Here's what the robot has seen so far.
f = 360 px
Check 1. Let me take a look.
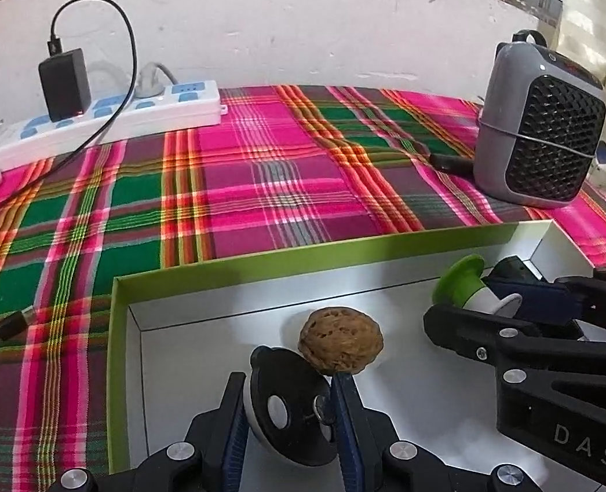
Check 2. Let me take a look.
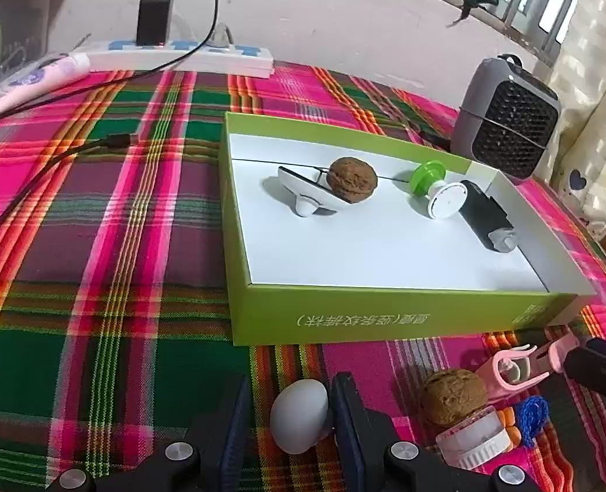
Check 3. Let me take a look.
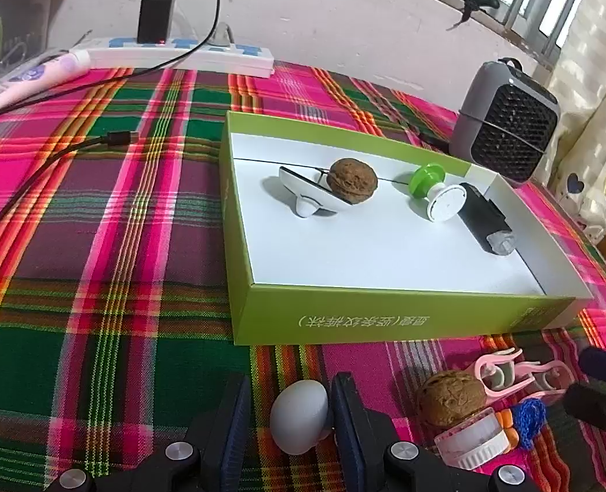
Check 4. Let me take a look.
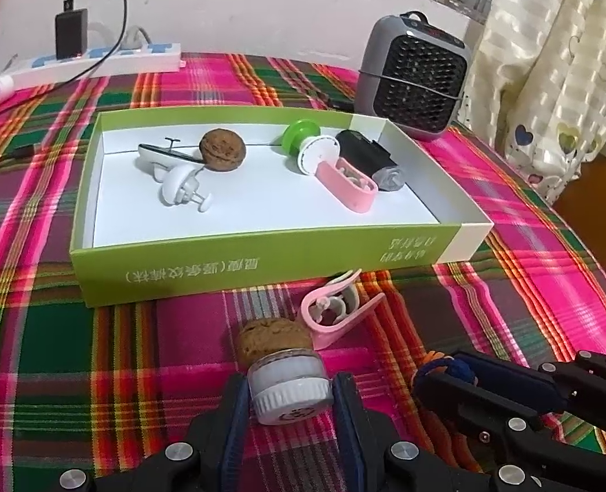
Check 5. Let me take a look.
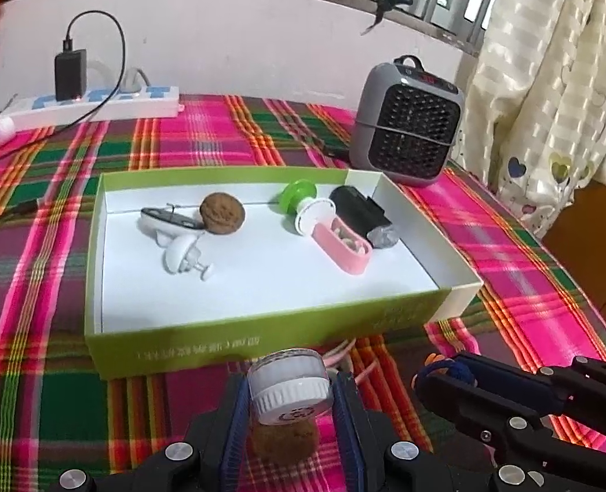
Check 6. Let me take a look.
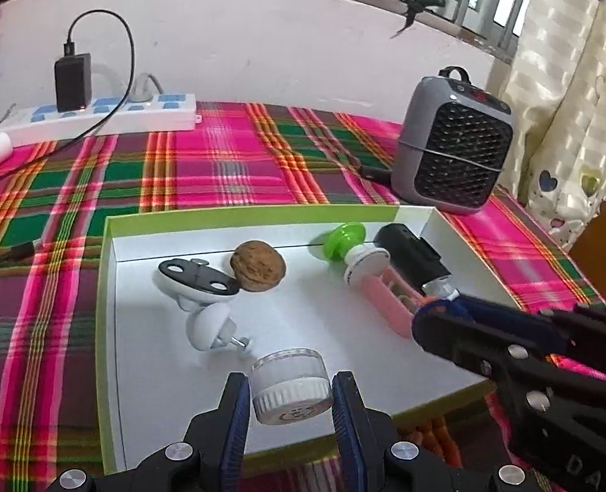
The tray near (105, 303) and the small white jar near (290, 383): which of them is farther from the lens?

tray

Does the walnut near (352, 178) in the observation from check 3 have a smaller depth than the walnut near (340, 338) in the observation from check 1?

Nope

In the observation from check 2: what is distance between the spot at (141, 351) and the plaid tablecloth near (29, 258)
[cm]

8.1

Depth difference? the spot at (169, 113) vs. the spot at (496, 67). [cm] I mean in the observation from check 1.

8.5

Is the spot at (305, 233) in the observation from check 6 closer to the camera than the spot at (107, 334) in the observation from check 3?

Nope

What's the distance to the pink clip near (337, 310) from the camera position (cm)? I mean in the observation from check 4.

16.5

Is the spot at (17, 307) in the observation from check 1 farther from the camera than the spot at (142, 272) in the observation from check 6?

Nope

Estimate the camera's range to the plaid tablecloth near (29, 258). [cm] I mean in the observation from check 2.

13.6

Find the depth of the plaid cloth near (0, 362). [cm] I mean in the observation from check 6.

13.1

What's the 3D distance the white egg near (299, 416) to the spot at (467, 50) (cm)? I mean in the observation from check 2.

71.6

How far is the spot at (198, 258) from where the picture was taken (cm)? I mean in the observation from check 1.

18.1

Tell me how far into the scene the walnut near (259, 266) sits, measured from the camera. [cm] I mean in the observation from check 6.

19.5

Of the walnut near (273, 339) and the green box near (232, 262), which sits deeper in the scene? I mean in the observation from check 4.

green box

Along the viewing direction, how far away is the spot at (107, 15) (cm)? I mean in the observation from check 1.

33.2

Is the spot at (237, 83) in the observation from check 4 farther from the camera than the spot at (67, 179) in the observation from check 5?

Yep

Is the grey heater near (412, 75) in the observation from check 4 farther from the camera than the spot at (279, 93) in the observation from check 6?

Nope

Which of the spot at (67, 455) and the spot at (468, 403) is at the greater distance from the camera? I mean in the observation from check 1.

spot at (468, 403)

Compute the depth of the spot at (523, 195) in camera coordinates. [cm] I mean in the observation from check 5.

74.4

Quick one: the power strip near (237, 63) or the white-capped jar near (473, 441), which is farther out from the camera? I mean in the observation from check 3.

power strip

